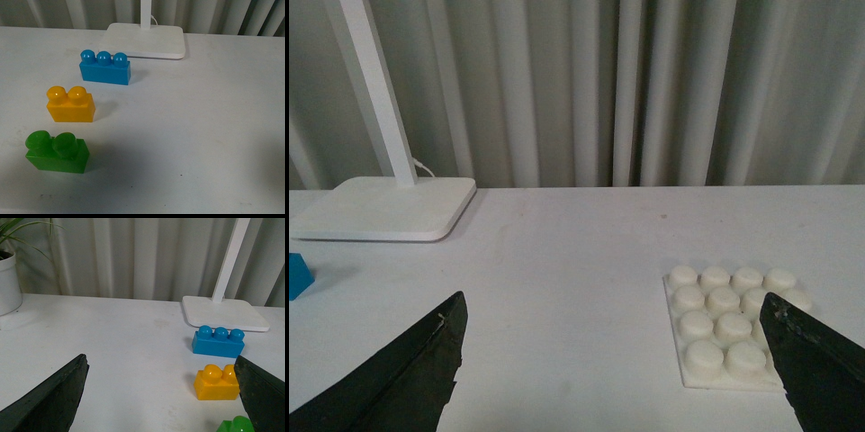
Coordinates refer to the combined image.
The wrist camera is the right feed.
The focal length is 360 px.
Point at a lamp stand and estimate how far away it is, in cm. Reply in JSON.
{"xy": [383, 207], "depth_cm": 48.3}
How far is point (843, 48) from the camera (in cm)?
50.2
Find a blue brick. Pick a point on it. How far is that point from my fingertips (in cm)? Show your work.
Where the fingertips would meet: at (605, 301), depth ≈ 10.0 cm
Blue brick: at (296, 275), depth ≈ 35.5 cm
Forward = object depth - fingertip depth = 35.5 - 10.0 = 25.5 cm
Right of the fingertips ≈ -28.9 cm
Down from the fingertips ≈ 3.2 cm
Distance = √(forward² + right² + down²) = √(25.5² + (-28.9)² + 3.2²) = 38.7 cm
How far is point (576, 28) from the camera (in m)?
0.492
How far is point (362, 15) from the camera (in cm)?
40.6
